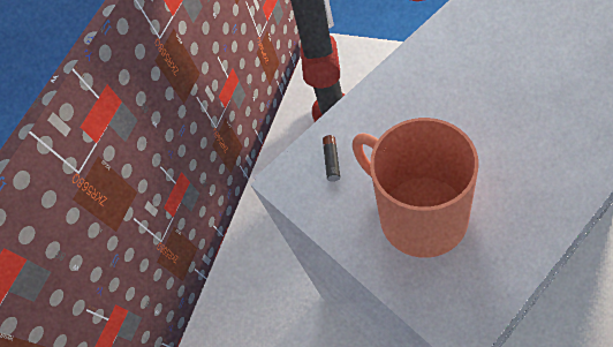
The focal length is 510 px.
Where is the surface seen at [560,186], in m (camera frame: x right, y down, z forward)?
(0.249, 0.012, 0.474)

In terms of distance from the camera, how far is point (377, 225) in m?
0.495

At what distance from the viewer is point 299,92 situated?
116.2cm

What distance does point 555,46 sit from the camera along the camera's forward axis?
1.827 feet

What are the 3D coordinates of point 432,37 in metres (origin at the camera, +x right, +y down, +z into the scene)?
(0.153, -0.165, 0.600)

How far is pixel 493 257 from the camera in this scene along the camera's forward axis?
45.4 centimetres

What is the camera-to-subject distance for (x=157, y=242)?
2.858ft

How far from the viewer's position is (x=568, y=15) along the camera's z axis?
575mm

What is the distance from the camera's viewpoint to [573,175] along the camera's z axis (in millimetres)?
477

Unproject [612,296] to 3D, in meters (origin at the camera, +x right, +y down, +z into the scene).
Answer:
(0.517, 0.209, 0.807)

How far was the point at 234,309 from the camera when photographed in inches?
37.00

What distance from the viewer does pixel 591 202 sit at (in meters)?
0.460
